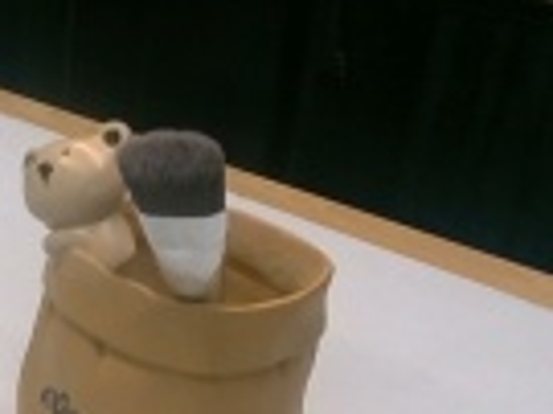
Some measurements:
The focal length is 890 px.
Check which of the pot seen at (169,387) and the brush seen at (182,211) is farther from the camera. pot
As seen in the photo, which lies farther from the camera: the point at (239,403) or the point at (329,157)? point at (329,157)
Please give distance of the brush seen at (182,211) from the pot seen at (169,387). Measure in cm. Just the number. 5.4
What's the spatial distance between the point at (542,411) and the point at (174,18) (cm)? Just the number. 144.1
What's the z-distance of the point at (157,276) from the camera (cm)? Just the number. 24.5
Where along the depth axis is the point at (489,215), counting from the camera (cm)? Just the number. 174.9
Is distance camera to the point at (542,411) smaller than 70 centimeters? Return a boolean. true
